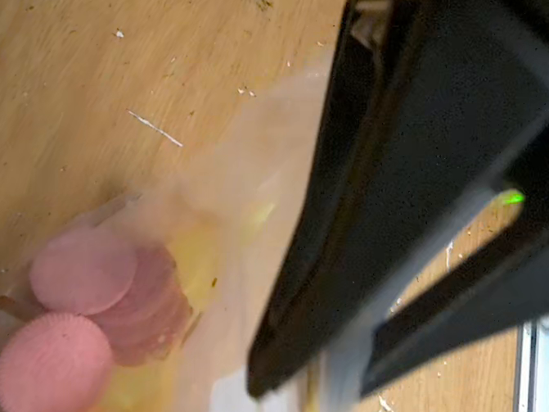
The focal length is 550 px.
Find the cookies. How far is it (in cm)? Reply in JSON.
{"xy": [70, 319], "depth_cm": 22.8}
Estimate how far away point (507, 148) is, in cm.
7.5
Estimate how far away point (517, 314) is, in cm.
9.4
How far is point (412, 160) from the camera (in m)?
0.079
